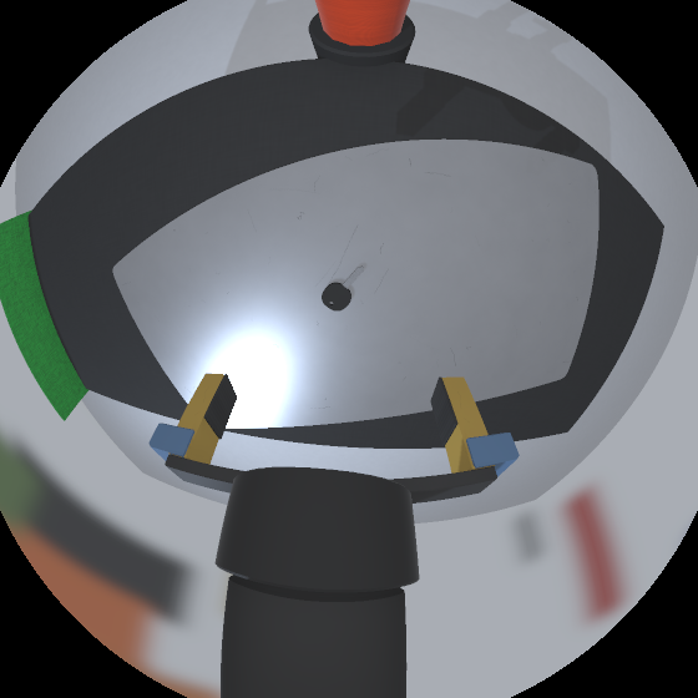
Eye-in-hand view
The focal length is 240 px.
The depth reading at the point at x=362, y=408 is 32 cm.
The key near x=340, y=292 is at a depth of 22 cm.
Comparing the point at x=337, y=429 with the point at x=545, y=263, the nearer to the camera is the point at x=545, y=263.
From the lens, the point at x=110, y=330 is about 26 cm away.
